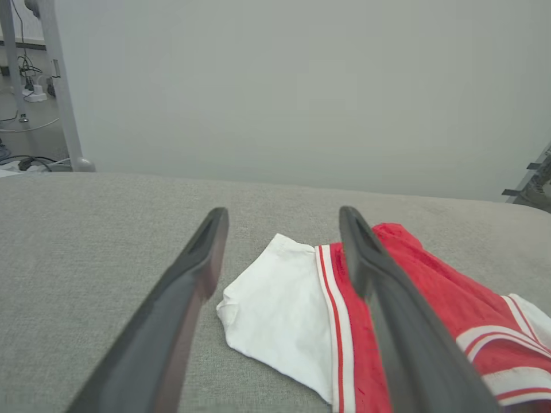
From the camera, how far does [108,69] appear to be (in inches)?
20.56

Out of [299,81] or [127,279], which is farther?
[299,81]

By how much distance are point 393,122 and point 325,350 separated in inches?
22.38

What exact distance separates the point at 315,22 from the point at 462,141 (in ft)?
1.558

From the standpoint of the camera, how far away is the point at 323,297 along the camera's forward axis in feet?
0.899

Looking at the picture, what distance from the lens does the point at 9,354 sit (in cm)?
19.1

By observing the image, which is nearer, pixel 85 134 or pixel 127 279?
pixel 127 279

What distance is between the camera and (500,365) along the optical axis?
217mm

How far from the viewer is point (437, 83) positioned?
0.599 metres

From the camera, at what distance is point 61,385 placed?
0.183 metres

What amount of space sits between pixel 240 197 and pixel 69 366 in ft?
0.855

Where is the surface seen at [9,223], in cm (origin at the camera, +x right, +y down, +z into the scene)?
(-29.1, 1.9, 29.2)

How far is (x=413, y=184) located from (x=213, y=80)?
57.5 centimetres

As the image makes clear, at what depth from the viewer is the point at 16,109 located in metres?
1.333

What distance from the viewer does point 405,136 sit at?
671 mm

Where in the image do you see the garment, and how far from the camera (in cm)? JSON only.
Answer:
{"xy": [460, 296], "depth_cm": 26.0}

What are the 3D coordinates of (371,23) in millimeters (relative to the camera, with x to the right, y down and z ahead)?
(183, -350, 517)

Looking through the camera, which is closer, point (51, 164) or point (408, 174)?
point (408, 174)
